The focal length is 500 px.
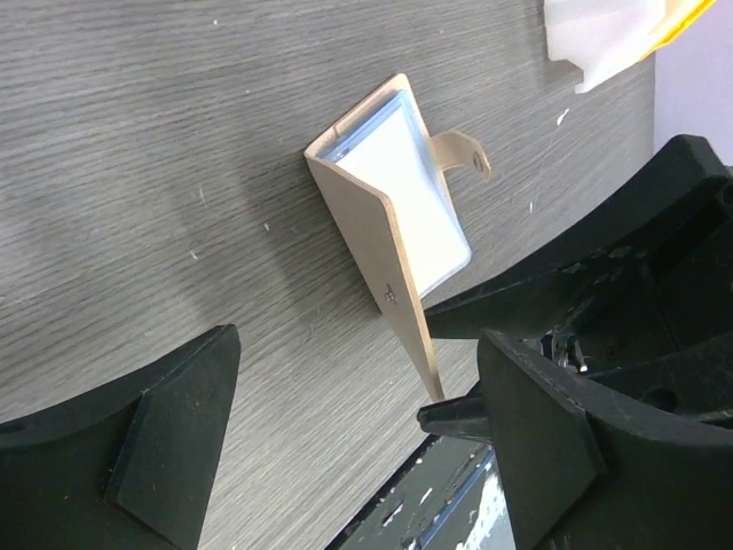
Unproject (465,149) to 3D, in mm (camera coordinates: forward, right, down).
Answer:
(276, 55, -70)

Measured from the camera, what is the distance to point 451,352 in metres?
0.329

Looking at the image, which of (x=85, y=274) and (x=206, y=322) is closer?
(x=85, y=274)

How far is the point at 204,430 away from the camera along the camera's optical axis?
0.118 metres

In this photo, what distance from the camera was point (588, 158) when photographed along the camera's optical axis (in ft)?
1.537

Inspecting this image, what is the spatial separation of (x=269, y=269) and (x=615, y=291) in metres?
0.141

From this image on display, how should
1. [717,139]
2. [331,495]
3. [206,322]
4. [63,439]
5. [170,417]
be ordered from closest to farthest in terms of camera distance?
[63,439], [170,417], [206,322], [331,495], [717,139]

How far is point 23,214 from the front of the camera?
14.4cm

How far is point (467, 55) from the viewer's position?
301 millimetres

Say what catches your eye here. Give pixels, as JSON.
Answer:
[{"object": "card holder", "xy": [401, 189]}]

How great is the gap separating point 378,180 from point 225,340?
0.140 meters

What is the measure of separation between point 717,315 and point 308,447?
17.9 cm

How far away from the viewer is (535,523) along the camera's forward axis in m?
0.100

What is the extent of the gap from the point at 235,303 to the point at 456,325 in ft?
0.300

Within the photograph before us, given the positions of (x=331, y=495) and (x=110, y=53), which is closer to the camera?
(x=110, y=53)

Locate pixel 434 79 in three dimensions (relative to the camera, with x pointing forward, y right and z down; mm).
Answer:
(280, 39, -111)

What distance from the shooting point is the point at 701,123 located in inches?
24.84

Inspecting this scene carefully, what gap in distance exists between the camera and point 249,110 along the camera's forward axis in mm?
195
